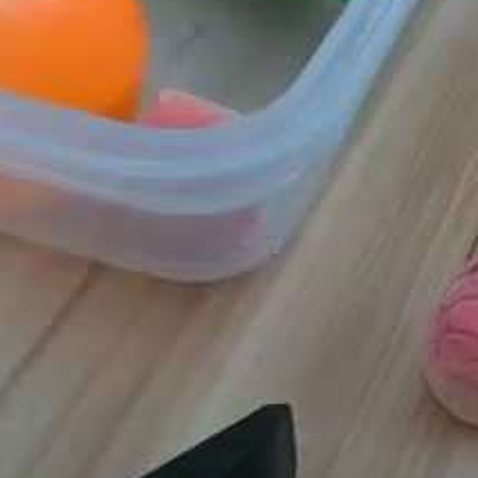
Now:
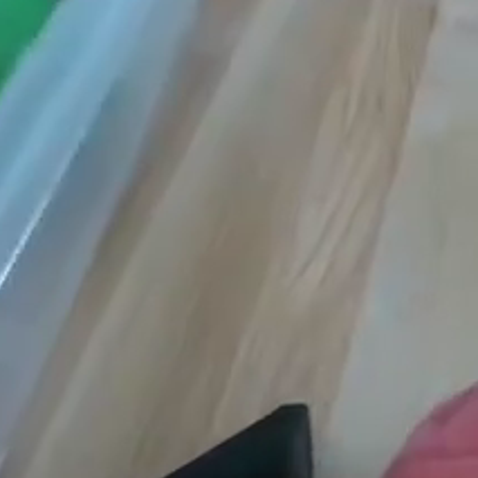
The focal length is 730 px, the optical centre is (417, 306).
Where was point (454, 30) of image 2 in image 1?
out of view
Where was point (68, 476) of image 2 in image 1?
[342, 230]
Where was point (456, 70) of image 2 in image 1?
out of view
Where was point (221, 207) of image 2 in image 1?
[451, 74]
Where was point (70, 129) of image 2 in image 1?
out of view
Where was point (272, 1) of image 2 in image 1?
out of view
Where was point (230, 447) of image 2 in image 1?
on the gripper
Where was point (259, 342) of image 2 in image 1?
out of view
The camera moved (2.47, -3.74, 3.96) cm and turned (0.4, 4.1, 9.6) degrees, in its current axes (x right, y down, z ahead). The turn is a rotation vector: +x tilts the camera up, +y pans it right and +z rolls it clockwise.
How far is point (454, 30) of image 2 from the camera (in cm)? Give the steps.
In image 1: out of view, so can't triangulate
Depth by eye ~ 18.6 cm
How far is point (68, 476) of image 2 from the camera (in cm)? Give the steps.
In image 1: (342, 230)
Lens distortion: small
With the camera's turn undone = (342, 230) rotated by (-0.4, -4.1, -9.6) degrees = (278, 252)
Parallax in y = 252 - 476 = -224 px
Pixels from centre = 252 - 306 = -54 px
Depth = (focal length * move down - pixels from centre * move ahead) / parallax = (730 * (-3.74) - (-54) * 3.96) / (-224) = (-2730.2 - (-213.84)) / (-224) = -2516.36 / (-224) = 11.2 cm
